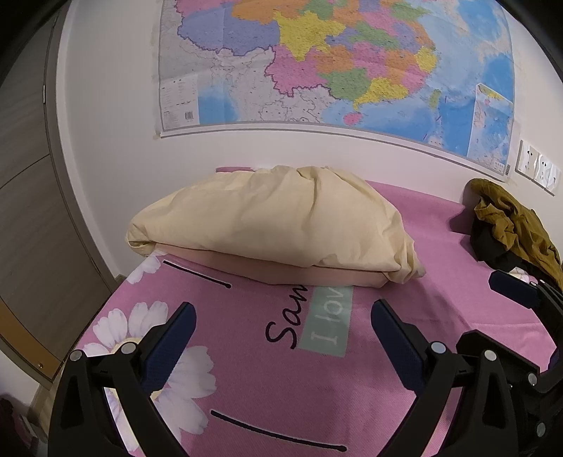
Input: What's the straight distance from the cream pillow at pixel 274,225 over to the bed at pixel 440,309, in mm? Tell me briefly.
Output: Roughly 241 millimeters.
Input: Looking at this photo, what's the depth of the bed at pixel 440,309, in mm? Tell me briefly.
Output: Approximately 213 millimeters.
Input: Estimate how far point 261,139 lies from point 272,163 in the physical scene. (Unit: mm) Tell me briefly.
Output: Roughly 62 millimeters in a straight line.
Input: depth from camera for the cream pillow at pixel 274,225
(Unit: mm) Tell me briefly.
Output: 248 millimeters or so.
Input: Report the depth value at point 288,387. (Unit: mm) Tell me briefly.
Output: Maybe 158 millimeters.
